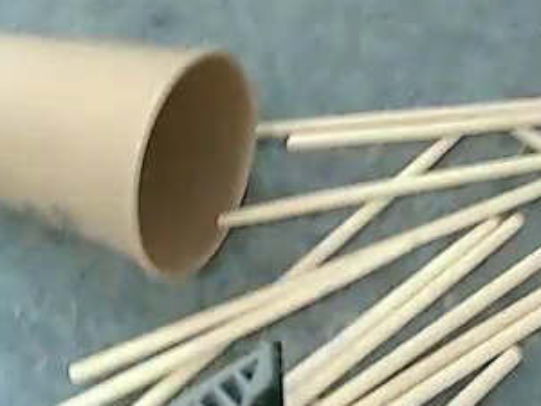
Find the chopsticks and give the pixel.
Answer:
(464, 244)

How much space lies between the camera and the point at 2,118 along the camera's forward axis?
231mm

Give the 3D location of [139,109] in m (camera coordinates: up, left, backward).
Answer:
(0.023, 0.031, -0.204)

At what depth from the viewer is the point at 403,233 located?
0.821 ft

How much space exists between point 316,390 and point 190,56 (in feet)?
0.316

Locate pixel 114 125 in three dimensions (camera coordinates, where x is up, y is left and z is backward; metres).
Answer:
(0.019, 0.038, -0.209)

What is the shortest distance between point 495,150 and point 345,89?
5.6 centimetres

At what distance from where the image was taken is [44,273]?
0.263m

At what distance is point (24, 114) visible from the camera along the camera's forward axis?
8.94 inches

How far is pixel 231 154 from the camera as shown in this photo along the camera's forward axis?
0.256 meters

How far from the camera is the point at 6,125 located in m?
0.231

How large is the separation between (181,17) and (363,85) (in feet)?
0.242

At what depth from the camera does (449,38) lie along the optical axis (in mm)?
285

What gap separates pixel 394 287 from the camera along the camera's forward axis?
24.4cm

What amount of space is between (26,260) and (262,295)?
76 mm
